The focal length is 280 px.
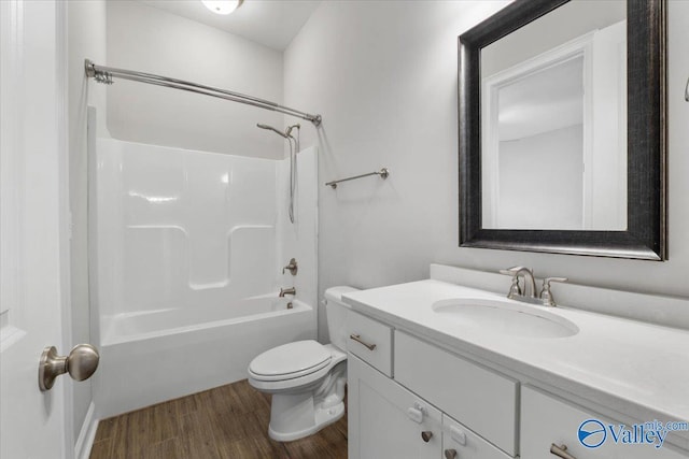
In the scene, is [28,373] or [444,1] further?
[444,1]

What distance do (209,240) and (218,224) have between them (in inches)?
6.4

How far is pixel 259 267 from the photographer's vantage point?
2.78 meters

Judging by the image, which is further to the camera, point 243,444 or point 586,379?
point 243,444

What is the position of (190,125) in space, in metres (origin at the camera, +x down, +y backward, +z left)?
(-0.96, -2.60, 1.42)

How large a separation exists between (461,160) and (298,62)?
2.21 m

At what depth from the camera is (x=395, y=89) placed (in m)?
1.58

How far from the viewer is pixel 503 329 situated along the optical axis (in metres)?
0.97

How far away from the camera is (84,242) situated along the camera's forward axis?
162 cm

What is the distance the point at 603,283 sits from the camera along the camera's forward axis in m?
0.85

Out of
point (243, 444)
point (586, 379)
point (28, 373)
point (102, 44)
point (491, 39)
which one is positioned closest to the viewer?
point (28, 373)

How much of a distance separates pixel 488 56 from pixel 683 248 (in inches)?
35.6

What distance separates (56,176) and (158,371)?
1764mm

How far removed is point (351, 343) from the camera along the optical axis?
3.56ft

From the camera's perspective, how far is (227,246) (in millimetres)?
2633

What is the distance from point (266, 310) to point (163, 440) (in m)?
1.26

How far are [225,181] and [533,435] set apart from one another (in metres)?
2.66

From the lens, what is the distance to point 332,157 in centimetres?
216

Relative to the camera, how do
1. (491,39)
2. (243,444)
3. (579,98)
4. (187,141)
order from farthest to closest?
(187,141) → (243,444) → (491,39) → (579,98)

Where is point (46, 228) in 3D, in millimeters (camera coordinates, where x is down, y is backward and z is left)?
(-2, -453, 475)

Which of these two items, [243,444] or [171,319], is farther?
[171,319]

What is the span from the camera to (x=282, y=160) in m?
2.91

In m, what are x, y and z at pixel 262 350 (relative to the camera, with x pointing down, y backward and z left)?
(0.90, -2.09, 0.61)
